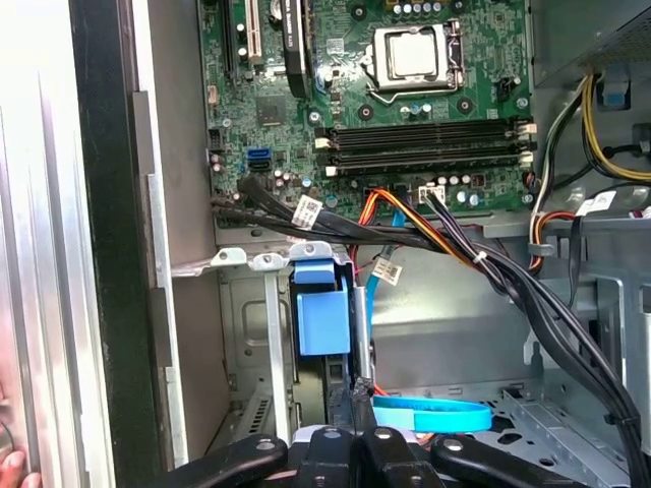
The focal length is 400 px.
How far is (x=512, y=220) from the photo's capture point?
0.316 meters

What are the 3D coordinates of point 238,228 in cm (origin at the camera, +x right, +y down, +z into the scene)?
(-6.8, -1.6, 31.6)

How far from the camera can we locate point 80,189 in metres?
0.323

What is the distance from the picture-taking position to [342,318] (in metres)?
0.170

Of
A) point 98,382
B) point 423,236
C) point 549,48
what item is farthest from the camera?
point 98,382

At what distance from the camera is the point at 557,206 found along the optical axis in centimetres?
31.2

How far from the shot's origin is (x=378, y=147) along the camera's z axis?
0.296 meters

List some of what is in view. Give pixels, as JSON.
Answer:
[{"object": "light-blue ribbon cable", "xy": [433, 416]}]

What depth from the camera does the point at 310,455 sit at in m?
0.100

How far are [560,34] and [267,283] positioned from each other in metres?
0.270

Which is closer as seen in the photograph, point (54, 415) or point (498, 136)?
point (498, 136)

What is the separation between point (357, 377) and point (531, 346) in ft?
0.505

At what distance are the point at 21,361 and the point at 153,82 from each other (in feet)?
0.976

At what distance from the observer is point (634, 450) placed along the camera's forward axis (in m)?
0.192

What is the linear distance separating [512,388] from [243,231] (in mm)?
252

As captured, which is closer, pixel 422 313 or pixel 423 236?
pixel 423 236

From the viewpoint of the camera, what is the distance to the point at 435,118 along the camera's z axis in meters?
0.303

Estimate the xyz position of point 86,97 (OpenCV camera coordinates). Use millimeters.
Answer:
(-88, -56, 147)
